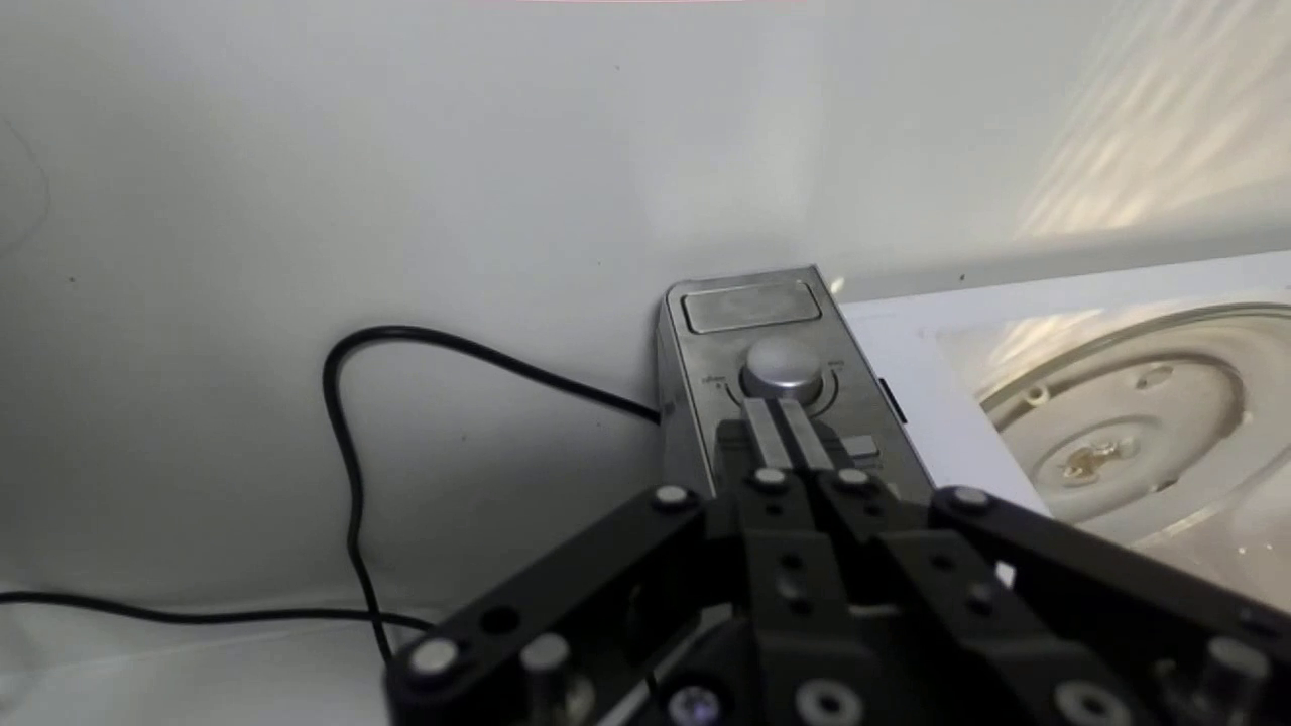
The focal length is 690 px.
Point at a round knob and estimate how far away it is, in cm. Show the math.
Pixel: (784, 367)
Opposite edges: (743, 365), (821, 374)
Size in the image = sqrt((821 - 743)^2 + (374 - 365)^2) = 79 px
True size: about 3.0 cm
Depth = focal length * true size / size in the image = 690 * 3.0 / 79 = 26.2 cm
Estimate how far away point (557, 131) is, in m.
0.29
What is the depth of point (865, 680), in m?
0.07
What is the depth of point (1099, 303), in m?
0.35
